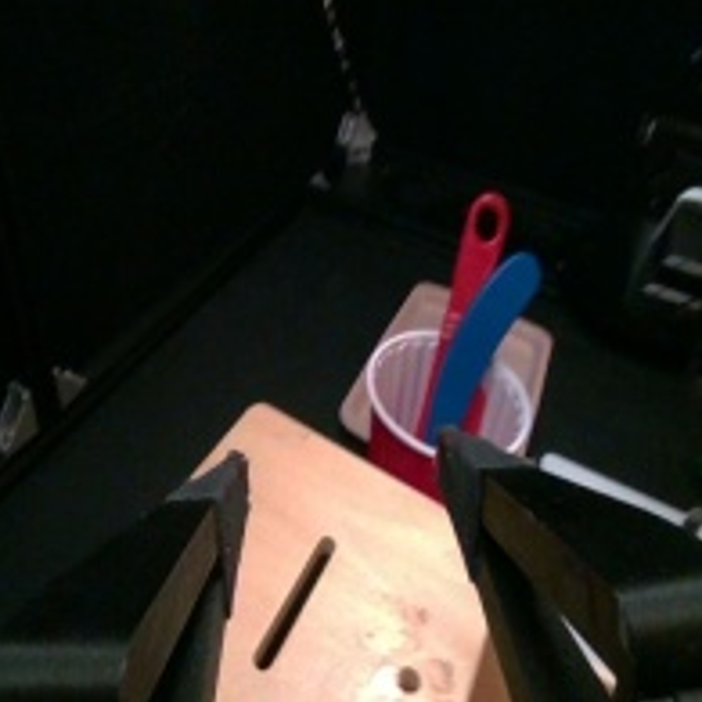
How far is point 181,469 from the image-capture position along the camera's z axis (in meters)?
0.467

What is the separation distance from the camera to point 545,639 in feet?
0.322

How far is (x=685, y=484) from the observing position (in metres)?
0.501

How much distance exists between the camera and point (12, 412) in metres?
0.449

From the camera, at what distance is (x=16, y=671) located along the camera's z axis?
0.059 m
